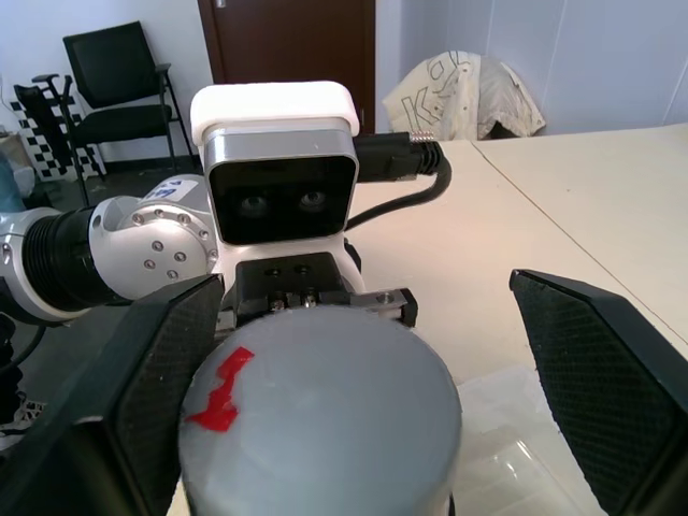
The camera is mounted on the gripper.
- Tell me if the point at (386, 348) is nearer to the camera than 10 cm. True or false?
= True
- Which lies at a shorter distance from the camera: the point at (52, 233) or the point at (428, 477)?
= point at (428, 477)
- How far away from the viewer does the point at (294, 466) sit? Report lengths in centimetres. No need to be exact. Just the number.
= 6
